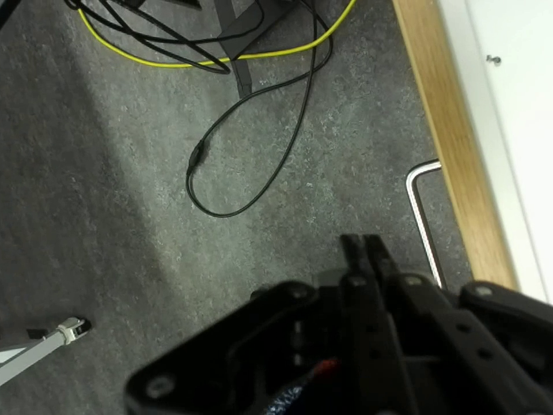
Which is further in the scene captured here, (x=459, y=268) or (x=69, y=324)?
(x=69, y=324)

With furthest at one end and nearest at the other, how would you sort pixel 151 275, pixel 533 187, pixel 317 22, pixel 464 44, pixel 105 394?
1. pixel 105 394
2. pixel 151 275
3. pixel 317 22
4. pixel 533 187
5. pixel 464 44

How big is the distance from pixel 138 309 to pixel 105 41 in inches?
34.50

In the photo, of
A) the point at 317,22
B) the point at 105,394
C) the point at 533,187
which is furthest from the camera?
the point at 105,394

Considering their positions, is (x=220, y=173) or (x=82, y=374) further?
(x=82, y=374)

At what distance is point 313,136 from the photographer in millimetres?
1106

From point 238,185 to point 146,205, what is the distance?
335 mm

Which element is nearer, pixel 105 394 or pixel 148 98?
pixel 148 98

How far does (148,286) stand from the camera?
1442 millimetres

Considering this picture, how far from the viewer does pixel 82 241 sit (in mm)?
1494

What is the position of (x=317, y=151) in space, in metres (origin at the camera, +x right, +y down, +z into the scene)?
(0.108, -0.148, 1.113)

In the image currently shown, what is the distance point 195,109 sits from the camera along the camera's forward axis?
46.79 inches

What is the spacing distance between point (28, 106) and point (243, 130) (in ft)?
2.575

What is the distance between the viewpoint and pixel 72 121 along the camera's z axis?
136.0 centimetres

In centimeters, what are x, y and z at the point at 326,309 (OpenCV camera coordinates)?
(1.5, 2.9, 12.2)

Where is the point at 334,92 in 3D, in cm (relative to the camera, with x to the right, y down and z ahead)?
(14.6, -28.7, 105.5)

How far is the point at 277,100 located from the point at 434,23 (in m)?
0.926

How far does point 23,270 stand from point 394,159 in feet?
4.791

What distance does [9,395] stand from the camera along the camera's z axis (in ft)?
6.348

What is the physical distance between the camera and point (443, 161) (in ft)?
0.715

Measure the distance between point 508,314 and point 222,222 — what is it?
3.878 ft

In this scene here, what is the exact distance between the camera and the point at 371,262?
0.461 feet

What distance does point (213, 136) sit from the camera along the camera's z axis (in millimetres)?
1200
